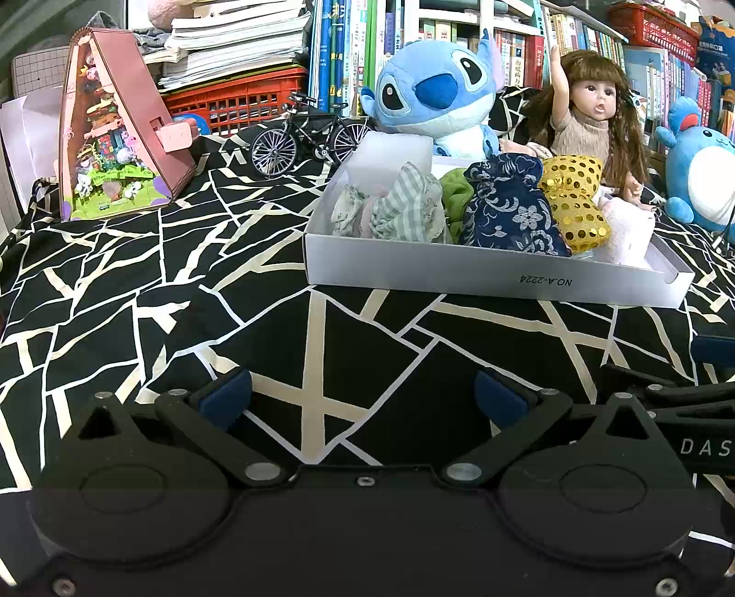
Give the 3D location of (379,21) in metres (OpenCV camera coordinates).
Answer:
(0.020, -0.383, 0.378)

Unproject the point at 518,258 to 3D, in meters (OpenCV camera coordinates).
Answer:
(0.089, -0.018, 0.186)

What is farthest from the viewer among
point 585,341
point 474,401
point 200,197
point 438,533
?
point 200,197

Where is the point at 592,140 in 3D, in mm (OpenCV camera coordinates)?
(319, -209, 370)

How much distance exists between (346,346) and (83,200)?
15.89 inches

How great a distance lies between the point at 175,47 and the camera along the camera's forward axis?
0.309 metres

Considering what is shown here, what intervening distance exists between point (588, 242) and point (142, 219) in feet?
1.366

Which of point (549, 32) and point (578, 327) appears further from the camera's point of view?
point (549, 32)

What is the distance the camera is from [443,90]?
1.028 feet

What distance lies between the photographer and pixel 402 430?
0.134 meters

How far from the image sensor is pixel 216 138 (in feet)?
1.312

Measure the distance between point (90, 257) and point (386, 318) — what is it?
0.913ft

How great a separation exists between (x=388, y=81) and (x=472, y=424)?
35.4cm

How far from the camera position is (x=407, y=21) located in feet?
1.198

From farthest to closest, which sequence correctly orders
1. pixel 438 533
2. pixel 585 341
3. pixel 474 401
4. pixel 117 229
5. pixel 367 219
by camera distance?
pixel 117 229 > pixel 367 219 > pixel 585 341 > pixel 474 401 > pixel 438 533

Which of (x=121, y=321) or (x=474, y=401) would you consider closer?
(x=474, y=401)

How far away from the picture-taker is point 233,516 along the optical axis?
0.045 metres

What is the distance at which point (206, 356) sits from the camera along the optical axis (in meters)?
0.159

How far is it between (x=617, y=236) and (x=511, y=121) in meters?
0.332

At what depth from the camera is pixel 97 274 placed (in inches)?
8.72

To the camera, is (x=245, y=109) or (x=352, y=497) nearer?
(x=352, y=497)

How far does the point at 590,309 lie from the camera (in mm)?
196

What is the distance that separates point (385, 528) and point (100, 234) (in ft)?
1.261
